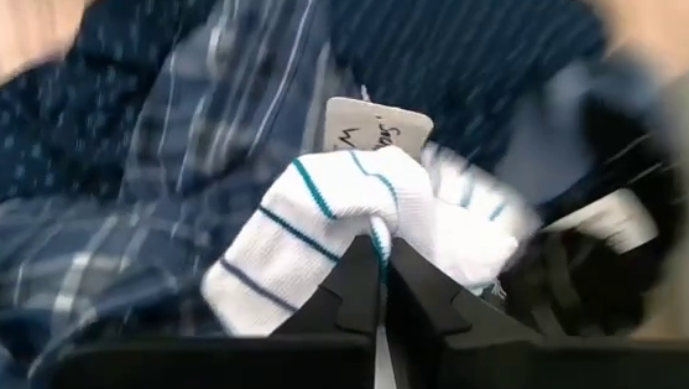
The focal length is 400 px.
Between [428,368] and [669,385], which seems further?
[428,368]

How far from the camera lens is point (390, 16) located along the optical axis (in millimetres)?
265

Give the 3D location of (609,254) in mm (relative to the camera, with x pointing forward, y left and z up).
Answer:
(235, -155, -35)

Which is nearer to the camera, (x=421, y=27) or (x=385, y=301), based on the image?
(x=385, y=301)

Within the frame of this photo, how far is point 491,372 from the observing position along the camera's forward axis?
46mm

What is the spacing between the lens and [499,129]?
0.875 feet

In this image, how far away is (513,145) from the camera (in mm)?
270

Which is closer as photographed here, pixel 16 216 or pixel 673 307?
pixel 16 216

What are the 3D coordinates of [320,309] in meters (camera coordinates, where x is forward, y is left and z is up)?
(0.067, 0.004, -0.019)

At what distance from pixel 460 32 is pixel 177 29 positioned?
180 millimetres

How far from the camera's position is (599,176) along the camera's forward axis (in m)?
0.24

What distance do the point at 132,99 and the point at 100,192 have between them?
57 mm

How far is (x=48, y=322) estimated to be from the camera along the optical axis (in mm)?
148

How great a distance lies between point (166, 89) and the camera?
0.22m

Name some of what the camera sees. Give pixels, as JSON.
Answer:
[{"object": "paper tag", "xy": [376, 126]}]

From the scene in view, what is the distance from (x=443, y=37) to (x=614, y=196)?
144mm

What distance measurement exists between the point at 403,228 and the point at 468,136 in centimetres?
17.3

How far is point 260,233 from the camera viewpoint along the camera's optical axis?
11.0 centimetres
